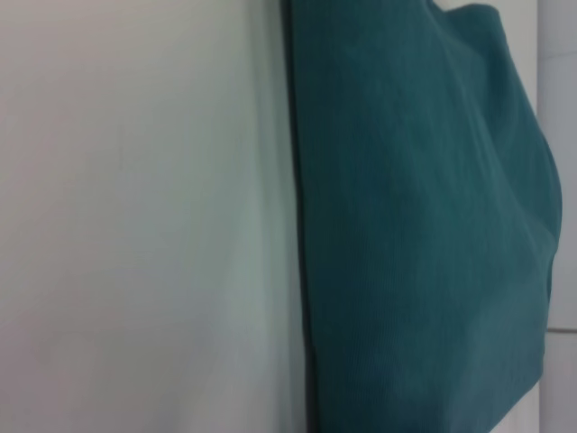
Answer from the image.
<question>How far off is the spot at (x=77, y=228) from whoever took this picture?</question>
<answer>The camera is 108mm from the spot at (x=77, y=228).</answer>
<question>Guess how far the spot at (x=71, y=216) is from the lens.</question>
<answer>Its depth is about 107mm.</answer>
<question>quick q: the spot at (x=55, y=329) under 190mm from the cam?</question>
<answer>Yes</answer>
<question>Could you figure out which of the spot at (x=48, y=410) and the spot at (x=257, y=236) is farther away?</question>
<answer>The spot at (x=257, y=236), by depth.</answer>
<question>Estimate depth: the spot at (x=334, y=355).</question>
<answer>164mm.</answer>
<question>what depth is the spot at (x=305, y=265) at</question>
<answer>Roughly 183mm from the viewpoint.</answer>
